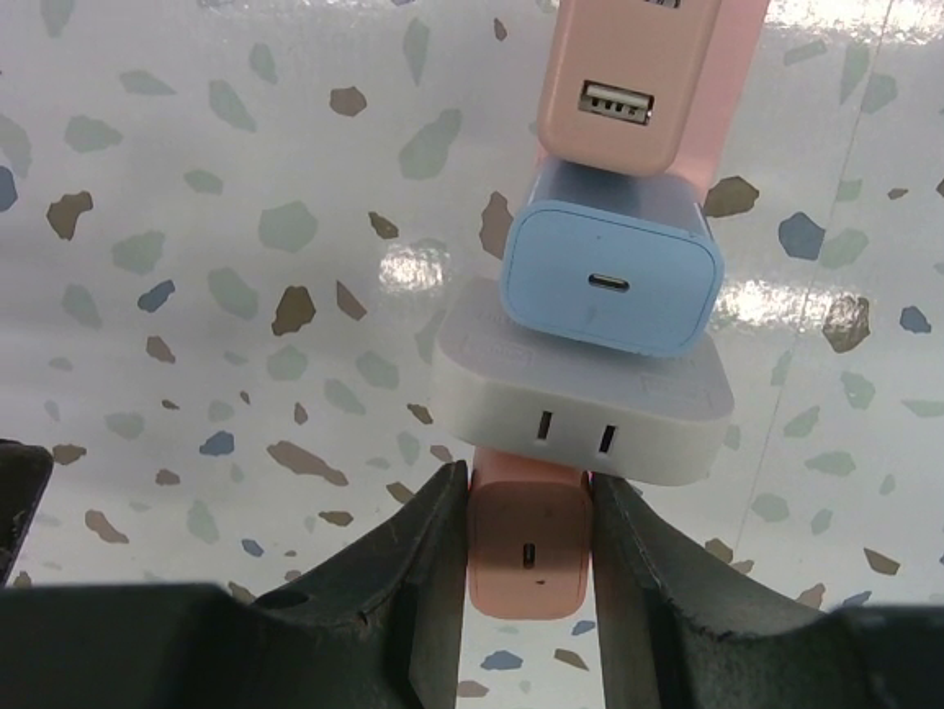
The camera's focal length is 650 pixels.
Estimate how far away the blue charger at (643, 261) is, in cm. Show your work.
Actual size: about 4.2 cm
Opposite edges: (507, 241), (722, 274)
Size in pixels = sqrt((722 - 507)^2 + (274 - 241)^2) = 218 px
Depth = focal length * actual size / size in pixels = 650 * 4.2 / 218 = 12.5 cm
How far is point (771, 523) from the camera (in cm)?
23.9
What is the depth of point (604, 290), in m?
0.127
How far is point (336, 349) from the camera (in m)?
0.216
